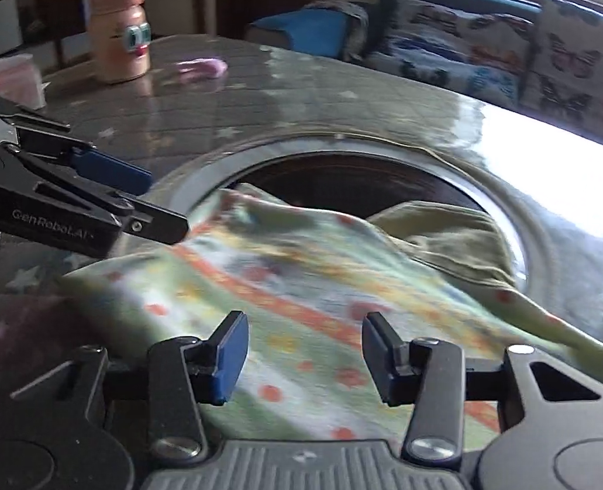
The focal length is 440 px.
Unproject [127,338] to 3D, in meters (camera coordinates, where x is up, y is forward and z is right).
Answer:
(-0.046, 0.196, -0.084)

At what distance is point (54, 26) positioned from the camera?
3381 mm

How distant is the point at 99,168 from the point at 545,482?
0.829 ft

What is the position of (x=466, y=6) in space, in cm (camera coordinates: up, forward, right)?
(100.2, 155.0, 70.5)

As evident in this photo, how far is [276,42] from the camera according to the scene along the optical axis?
1.405 meters

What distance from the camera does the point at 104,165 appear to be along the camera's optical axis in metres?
0.235

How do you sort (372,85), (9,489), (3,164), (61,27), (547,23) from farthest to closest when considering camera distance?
(61,27) > (547,23) > (372,85) > (3,164) > (9,489)

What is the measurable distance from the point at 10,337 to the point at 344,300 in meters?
0.196

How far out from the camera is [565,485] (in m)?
0.044

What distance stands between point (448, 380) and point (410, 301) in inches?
5.81

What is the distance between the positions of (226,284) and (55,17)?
177.20 inches

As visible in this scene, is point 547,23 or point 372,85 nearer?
point 372,85

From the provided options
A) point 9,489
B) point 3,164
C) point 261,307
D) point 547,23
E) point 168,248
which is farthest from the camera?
point 547,23

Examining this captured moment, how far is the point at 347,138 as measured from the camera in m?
0.417

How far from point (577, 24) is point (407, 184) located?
5.004 ft

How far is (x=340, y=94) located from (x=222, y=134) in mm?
174

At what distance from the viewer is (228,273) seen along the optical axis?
0.799 feet

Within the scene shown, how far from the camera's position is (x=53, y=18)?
3.353m

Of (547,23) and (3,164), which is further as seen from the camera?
(547,23)

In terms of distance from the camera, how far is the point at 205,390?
0.092m

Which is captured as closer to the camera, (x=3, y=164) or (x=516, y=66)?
(x=3, y=164)

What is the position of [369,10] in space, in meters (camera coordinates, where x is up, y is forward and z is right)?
(1.037, 1.717, 0.306)

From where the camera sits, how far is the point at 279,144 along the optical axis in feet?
1.319
